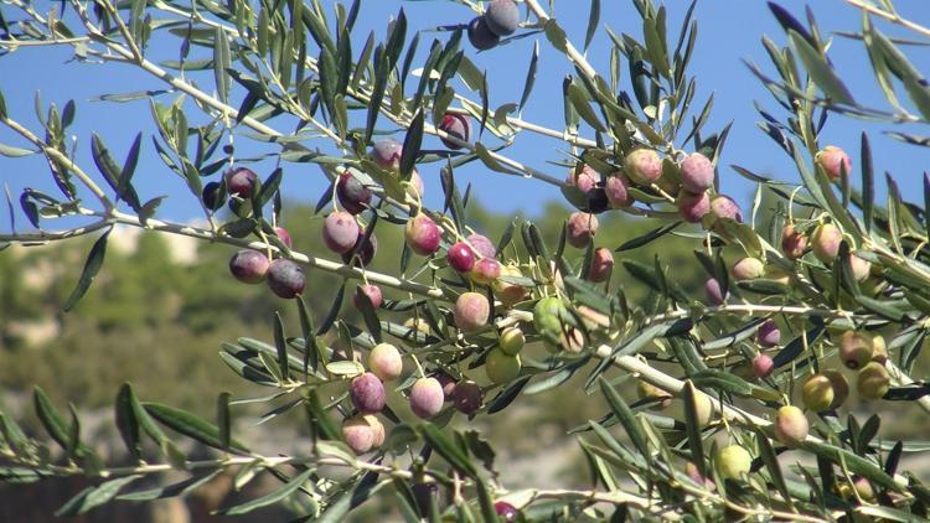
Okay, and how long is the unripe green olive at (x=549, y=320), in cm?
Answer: 2 cm
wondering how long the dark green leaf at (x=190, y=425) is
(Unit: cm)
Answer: 5 cm
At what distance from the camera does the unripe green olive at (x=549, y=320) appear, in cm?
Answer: 79 cm
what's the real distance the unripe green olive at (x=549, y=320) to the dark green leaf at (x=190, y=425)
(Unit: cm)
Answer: 16 cm
